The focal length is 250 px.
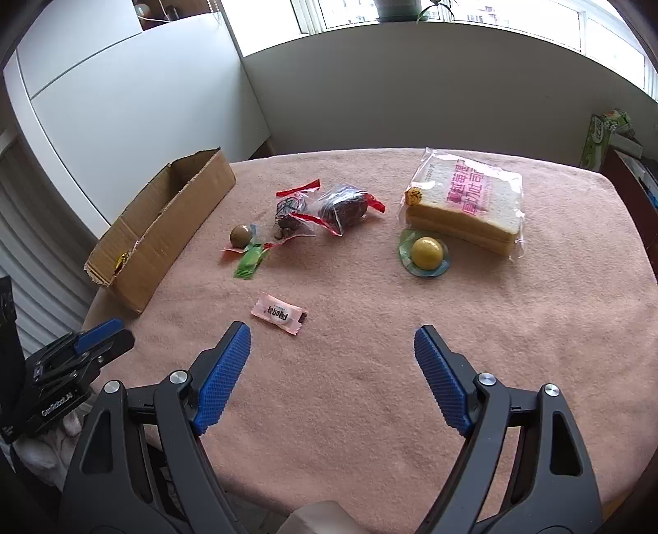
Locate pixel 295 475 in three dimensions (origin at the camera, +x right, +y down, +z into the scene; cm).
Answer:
(-2.2, 13.8, 11.8)

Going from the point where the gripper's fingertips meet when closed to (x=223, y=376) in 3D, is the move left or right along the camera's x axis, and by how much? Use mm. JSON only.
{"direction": "left", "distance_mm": 38}

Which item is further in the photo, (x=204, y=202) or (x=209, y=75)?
(x=209, y=75)

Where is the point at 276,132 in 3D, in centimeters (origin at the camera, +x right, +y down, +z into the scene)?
(-18.5, -43.8, 78.5)

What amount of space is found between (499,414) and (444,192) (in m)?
0.181

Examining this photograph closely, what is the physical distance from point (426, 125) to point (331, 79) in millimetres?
302

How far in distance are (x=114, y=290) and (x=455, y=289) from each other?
1.101ft

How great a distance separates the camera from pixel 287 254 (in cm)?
24.2

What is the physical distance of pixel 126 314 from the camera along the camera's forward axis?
246 millimetres

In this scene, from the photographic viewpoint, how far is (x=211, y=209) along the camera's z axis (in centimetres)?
32.5

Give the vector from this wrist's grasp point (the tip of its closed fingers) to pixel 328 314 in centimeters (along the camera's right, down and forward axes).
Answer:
(-0.2, 0.5, 6.1)

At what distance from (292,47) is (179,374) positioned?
31.00 inches

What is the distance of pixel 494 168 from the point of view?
19.3 cm

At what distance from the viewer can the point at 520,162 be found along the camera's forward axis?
24.5 cm

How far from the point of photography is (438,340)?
0.301ft

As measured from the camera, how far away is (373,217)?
0.244 m

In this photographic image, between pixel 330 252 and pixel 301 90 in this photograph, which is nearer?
pixel 330 252

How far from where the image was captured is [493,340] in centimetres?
14.2

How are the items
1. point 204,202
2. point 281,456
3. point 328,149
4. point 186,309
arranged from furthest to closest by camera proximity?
point 328,149 > point 204,202 > point 186,309 > point 281,456

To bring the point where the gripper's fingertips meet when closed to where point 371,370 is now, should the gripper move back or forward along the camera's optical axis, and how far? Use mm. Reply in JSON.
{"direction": "forward", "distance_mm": 26}

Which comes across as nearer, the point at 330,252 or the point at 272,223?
the point at 330,252

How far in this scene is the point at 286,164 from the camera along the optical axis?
354 millimetres

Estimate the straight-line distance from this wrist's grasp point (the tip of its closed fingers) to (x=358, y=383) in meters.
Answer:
0.053

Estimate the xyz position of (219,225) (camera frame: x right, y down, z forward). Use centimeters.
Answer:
(-14.2, -4.4, 30.2)

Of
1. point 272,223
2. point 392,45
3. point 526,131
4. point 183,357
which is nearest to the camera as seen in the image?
point 183,357

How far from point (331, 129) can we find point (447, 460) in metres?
0.823

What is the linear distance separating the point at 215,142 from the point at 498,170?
2.125 feet
